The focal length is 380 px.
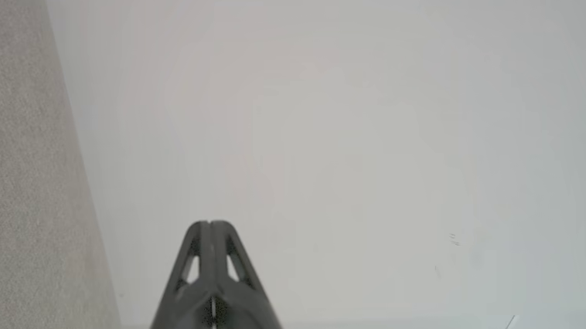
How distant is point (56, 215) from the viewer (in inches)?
11.15

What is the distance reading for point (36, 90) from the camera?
26.6cm

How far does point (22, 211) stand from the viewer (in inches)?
9.05

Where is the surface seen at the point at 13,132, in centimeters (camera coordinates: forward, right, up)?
(22.7, -18.9, 2.3)

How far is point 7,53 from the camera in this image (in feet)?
0.745

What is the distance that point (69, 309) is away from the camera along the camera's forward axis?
29.7cm

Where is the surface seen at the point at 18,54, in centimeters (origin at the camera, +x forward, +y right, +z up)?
(24.1, -19.7, 8.1)

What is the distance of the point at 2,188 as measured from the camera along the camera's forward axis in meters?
0.210

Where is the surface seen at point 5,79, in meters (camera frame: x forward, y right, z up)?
(0.223, -0.192, 0.059)

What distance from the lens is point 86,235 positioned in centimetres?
34.5

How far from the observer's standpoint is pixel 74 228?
12.50 inches

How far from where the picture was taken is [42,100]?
0.274m
